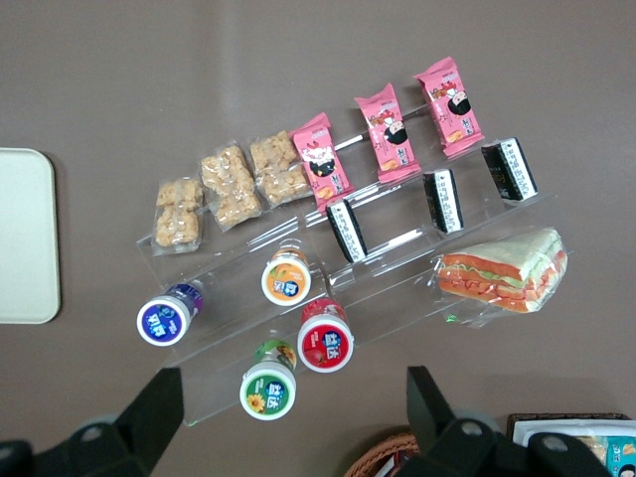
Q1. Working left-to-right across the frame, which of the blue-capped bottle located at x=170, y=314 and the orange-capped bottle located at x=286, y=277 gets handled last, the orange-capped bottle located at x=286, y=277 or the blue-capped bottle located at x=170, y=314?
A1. The orange-capped bottle.

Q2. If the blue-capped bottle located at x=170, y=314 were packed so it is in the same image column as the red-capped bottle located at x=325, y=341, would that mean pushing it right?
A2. Yes.

